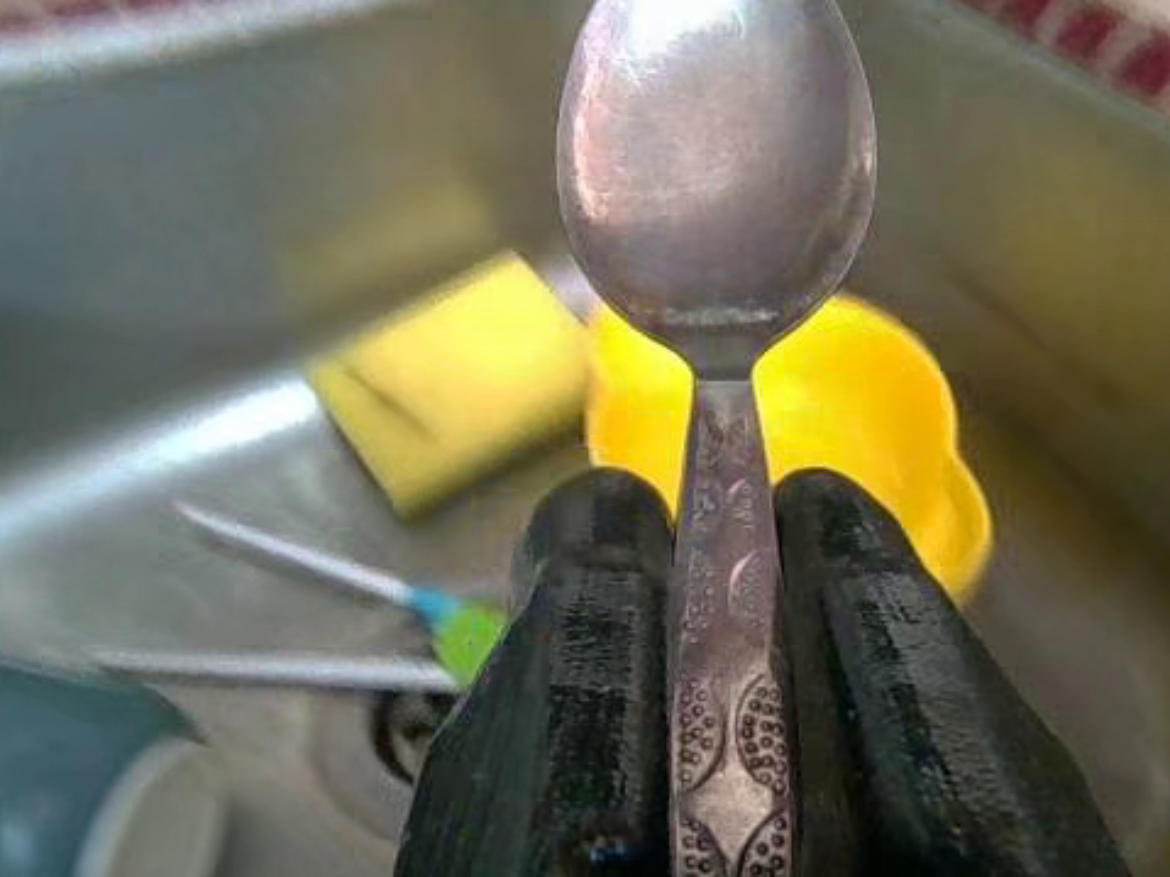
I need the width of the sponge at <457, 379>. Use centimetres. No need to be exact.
approximately 9 centimetres
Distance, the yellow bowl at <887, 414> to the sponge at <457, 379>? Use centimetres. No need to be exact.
approximately 15 centimetres
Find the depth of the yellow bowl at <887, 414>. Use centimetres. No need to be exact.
approximately 29 centimetres
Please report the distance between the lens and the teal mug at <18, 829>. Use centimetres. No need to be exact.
approximately 21 centimetres
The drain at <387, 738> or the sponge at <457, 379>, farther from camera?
the sponge
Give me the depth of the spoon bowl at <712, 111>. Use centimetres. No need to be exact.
approximately 11 centimetres
